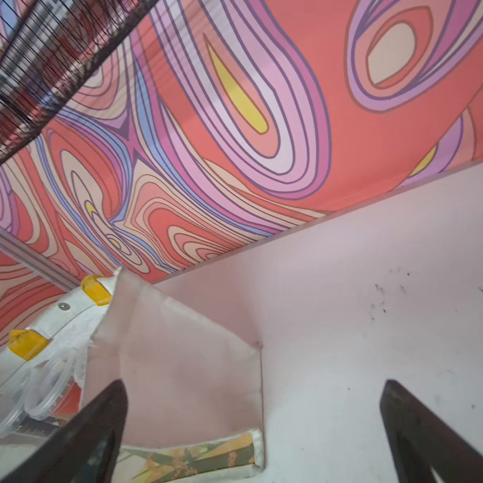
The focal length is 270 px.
What lateral offset separates the bag at x=172, y=356 from the gripper's fingertips? Answer: left: 90 millimeters
What is the depth gap between the gripper fingertips and the bag at x=172, y=356, along the approach direction only? Answer: 148 millimeters
